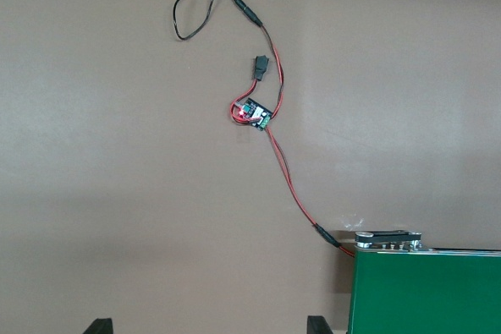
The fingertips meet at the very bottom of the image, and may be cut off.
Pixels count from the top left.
Compute the up-down displacement of the small circuit board at x=251, y=110 from the gripper's pointing axis in the gripper frame. Round it. Reply in plain English.
=> The small circuit board at x=251, y=110 is 18 centimeters up.
In the direction the gripper is pointing, how far off is the small circuit board at x=251, y=110? Round it. Reply in plain English.
=> 40 centimeters ahead.
can u tell if the small circuit board at x=251, y=110 is left or right of gripper
Reply in plain English.
=> Right, no doubt.
